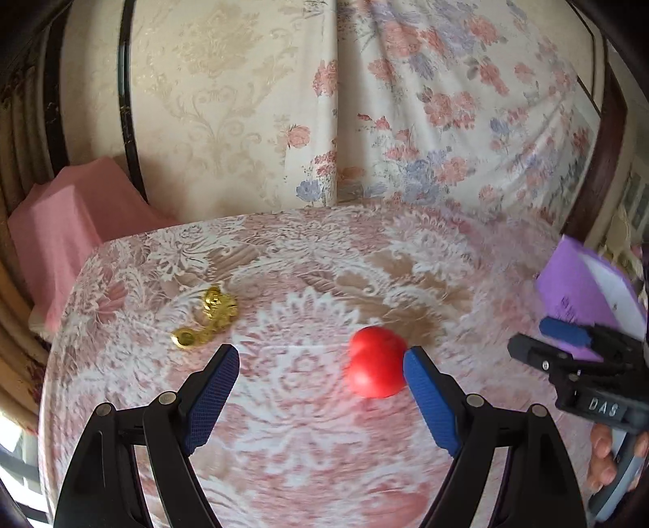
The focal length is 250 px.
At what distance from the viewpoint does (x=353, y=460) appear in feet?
0.567

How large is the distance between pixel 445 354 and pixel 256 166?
66.3 cm

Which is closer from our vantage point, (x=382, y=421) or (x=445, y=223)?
(x=382, y=421)

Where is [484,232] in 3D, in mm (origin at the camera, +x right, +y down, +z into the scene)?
(362, -106, 459)

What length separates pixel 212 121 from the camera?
1.725 ft

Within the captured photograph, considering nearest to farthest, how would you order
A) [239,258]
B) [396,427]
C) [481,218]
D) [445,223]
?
[396,427] → [239,258] → [445,223] → [481,218]

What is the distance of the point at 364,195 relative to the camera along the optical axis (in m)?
0.703

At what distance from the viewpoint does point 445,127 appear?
563mm

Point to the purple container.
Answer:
[584,293]

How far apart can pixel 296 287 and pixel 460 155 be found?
27.93 inches

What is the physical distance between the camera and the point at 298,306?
28.9 cm

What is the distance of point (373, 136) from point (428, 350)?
1.830 ft

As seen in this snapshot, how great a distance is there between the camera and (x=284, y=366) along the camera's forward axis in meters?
0.234

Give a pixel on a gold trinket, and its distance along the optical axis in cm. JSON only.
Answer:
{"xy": [211, 317], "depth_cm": 25.2}

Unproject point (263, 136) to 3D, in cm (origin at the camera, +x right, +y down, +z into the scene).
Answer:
(-15.8, -39.7, 59.5)

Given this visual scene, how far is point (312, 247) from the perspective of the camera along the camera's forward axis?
0.367m

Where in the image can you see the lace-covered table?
[308, 260]

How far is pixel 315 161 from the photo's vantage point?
0.526 m

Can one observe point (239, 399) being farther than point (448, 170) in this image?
No

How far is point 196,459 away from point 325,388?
14.0 cm
